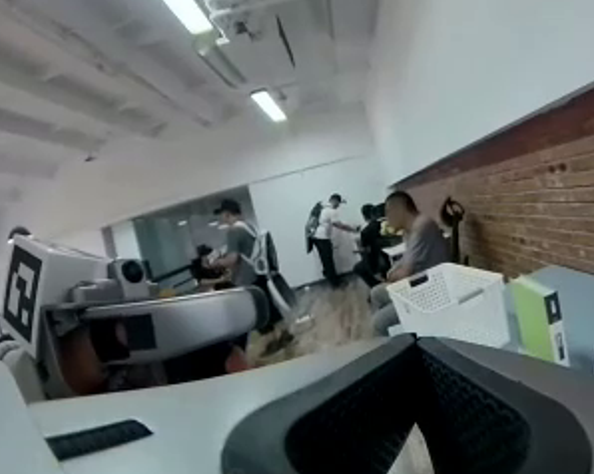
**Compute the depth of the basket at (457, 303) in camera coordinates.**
26.6 inches

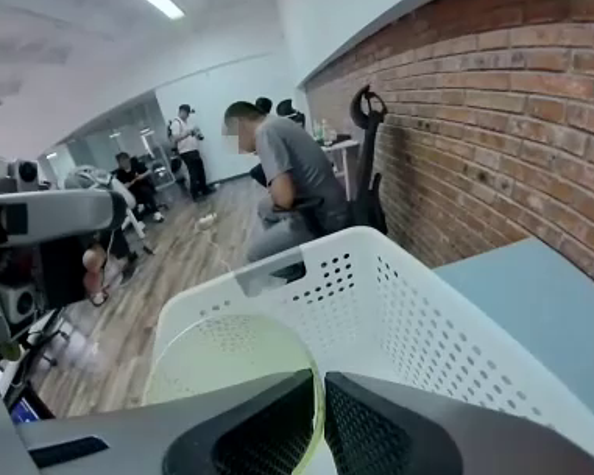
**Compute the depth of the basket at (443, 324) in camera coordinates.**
6.8 inches

